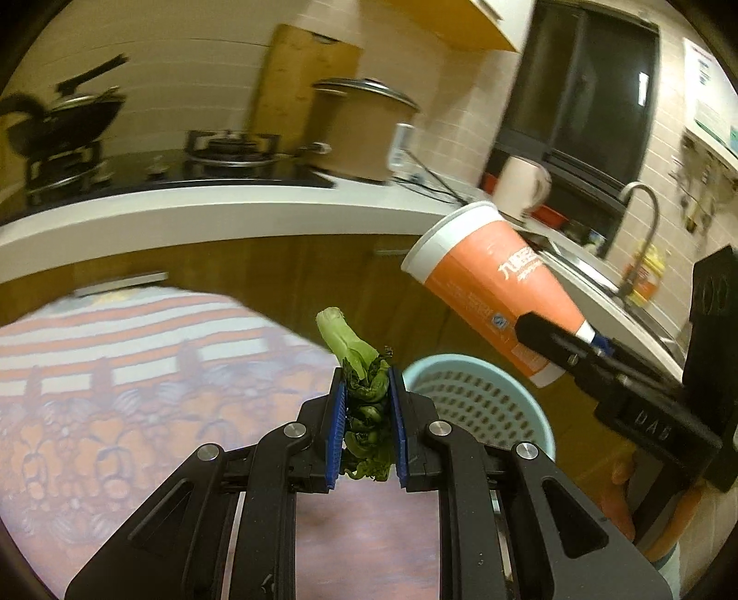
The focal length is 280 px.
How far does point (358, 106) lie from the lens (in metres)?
0.484

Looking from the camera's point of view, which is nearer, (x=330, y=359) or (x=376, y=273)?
(x=330, y=359)

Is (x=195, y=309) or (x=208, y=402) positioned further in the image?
(x=195, y=309)

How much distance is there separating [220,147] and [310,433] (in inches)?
23.52

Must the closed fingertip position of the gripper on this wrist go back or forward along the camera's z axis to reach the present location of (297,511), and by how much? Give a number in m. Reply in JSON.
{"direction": "forward", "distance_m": 0.030}

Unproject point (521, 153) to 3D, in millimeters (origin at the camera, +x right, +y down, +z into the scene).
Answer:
(700, -690, 1021)

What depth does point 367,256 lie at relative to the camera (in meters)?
0.523

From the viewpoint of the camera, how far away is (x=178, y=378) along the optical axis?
8.28 inches

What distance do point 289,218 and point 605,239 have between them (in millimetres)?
1122

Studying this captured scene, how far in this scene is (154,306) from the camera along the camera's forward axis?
0.841ft

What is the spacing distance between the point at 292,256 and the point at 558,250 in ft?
2.984

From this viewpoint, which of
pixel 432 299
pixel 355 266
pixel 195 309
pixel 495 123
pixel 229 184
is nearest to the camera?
pixel 195 309

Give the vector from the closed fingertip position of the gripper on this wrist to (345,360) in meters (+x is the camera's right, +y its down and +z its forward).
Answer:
(-0.010, -0.011, -0.011)

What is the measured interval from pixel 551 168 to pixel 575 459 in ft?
3.596

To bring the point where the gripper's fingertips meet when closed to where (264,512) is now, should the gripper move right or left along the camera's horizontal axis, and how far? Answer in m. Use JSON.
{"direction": "left", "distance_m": 0.022}

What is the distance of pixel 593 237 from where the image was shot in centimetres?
82.9

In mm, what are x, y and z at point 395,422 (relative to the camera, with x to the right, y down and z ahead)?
(9, 38, 85)

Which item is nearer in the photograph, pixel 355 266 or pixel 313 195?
pixel 313 195

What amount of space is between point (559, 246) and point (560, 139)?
0.513 meters

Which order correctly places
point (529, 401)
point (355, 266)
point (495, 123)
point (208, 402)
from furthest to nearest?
1. point (495, 123)
2. point (355, 266)
3. point (529, 401)
4. point (208, 402)

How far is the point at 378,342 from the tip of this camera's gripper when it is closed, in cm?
61.5

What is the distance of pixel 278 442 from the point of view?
0.069m

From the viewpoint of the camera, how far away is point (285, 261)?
1.379 ft

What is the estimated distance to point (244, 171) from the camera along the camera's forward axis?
1.376 feet

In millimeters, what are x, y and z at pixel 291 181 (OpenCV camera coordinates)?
(-125, -200, 415)

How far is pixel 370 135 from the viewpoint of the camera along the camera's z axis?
527mm

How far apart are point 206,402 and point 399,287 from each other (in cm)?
50.4
